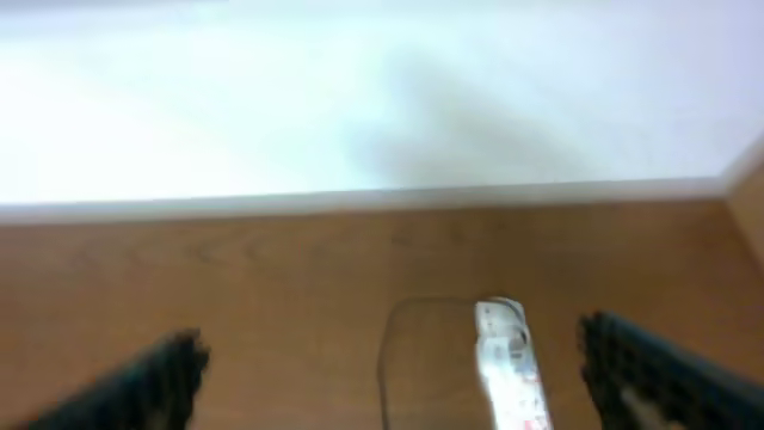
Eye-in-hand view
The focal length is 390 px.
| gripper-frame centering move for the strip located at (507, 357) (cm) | right: 16.0 and down: 29.4 |
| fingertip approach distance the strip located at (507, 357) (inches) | 11.6 |
